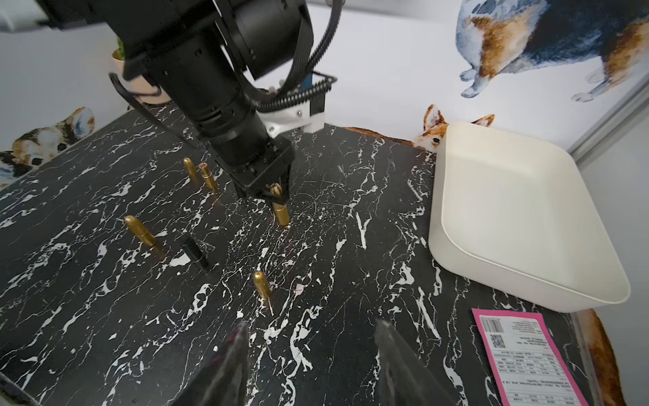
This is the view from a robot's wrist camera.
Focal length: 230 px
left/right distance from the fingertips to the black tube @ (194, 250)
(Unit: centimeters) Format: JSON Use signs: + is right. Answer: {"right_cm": -18.9}
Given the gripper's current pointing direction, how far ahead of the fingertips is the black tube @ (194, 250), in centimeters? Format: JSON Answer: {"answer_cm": 22.3}
